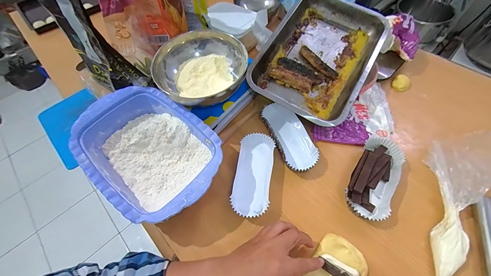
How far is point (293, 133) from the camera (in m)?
0.385
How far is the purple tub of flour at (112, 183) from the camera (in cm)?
36.4
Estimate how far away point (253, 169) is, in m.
0.353
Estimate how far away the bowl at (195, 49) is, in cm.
39.8
